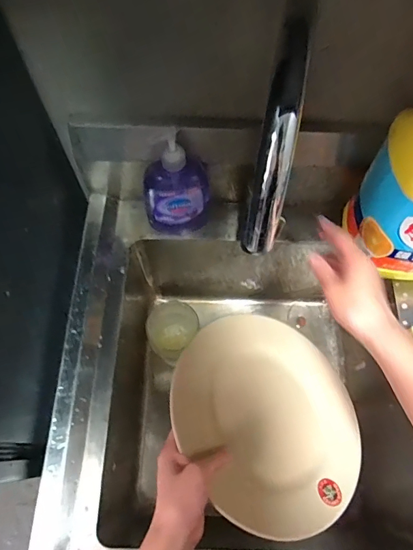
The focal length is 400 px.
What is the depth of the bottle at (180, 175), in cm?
56.4
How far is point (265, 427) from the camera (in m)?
0.482
